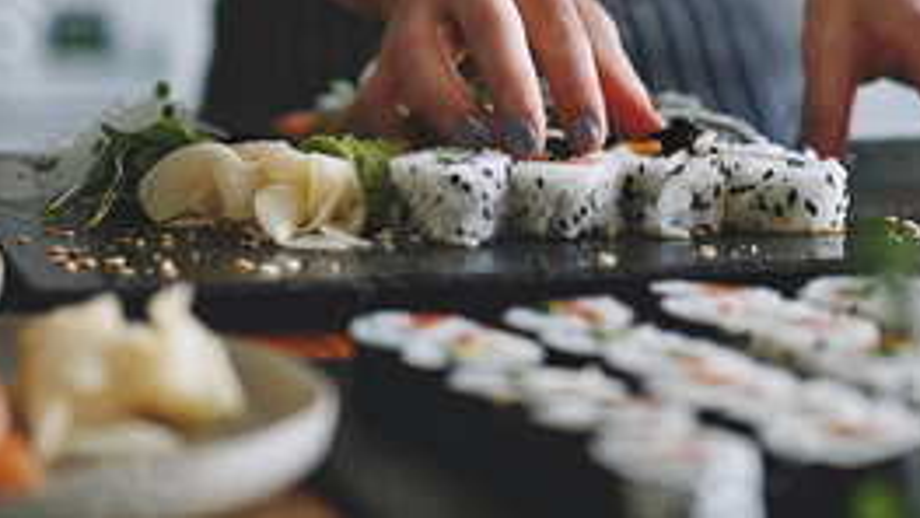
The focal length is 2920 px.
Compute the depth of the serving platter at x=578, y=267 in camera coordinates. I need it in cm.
100.1 centimeters.
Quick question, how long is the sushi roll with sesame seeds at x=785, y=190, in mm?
45 millimeters.
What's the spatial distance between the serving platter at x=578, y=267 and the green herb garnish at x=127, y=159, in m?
0.199 meters.
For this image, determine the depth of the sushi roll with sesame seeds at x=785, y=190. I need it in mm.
1068 millimeters.
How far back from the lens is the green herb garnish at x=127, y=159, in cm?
109.9 centimeters.
